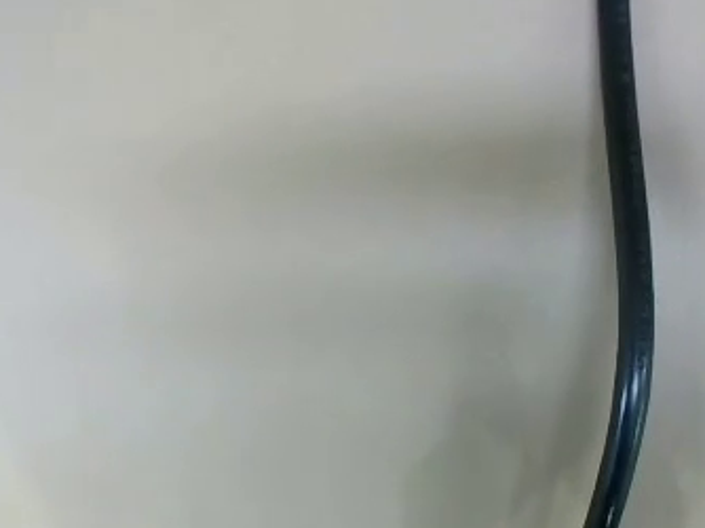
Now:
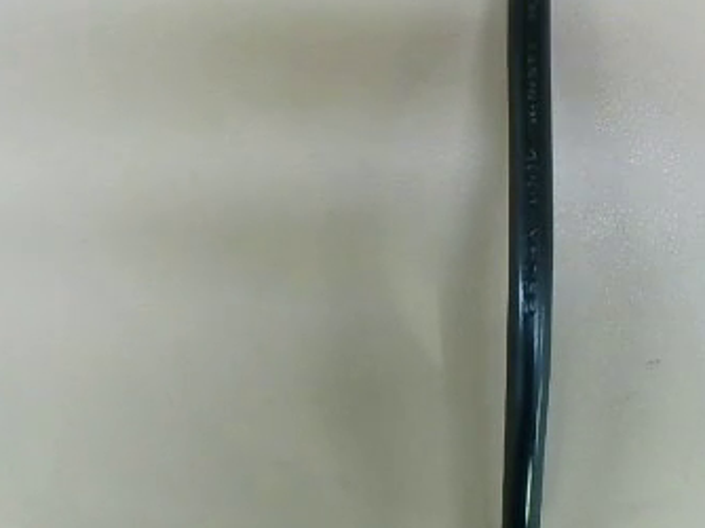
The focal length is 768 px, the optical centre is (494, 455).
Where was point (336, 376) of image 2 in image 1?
[472, 457]
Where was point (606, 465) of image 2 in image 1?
out of view
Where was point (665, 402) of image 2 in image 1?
out of view
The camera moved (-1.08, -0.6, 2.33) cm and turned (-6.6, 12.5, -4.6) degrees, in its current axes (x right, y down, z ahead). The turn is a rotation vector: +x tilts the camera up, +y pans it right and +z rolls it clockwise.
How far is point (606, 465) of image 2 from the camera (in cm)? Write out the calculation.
In image 1: out of view, so can't triangulate
Estimated depth ≈ 14.3 cm
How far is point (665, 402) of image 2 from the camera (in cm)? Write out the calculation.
In image 1: out of view, so can't triangulate
Estimated depth ≈ 13.8 cm
